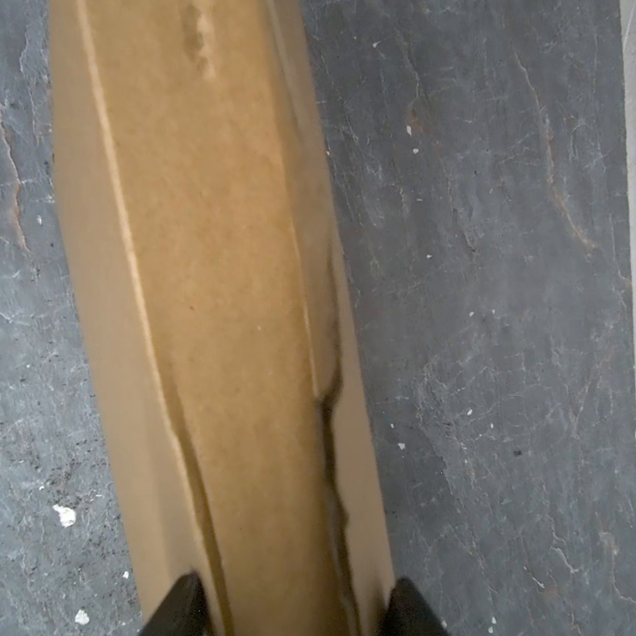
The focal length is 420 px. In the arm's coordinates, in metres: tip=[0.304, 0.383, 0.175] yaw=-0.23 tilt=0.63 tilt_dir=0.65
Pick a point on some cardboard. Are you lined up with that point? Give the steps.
Cardboard: pixel (190, 166)
Spot straight below the gripper: (290, 596)
Gap right in the picture ≈ -0.025 m
Gap up in the picture ≈ 0.077 m
Picture right, in the arm's axes = (cos(yaw), sin(yaw)) = (cos(-0.23), sin(-0.23)) = (0.974, -0.228)
Picture up, in the arm's axes = (-sin(yaw), cos(yaw)) = (0.228, 0.974)
Move = gap right · picture right + gap up · picture up = -0.025 · (0.974, -0.228) + 0.077 · (0.228, 0.974) = (-0.007, 0.081) m
New position = tip + move = (0.304, 0.383) + (-0.007, 0.081) = (0.297, 0.464) m
Distance to move = √((-0.007)² + 0.081²) = 0.081 m
Lined up (within 0.02 m)? 0.081 ≥ 0.02, so no
